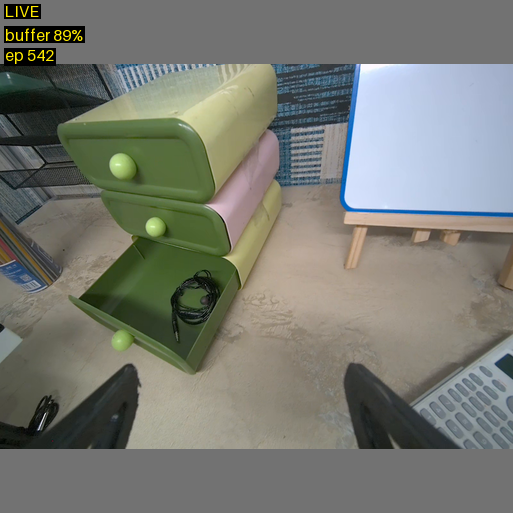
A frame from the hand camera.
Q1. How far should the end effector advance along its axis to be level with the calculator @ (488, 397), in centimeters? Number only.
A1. 6.1

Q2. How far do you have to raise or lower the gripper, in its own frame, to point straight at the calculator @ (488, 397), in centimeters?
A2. down 11.0

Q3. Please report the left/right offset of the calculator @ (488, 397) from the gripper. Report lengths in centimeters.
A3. right 22.4

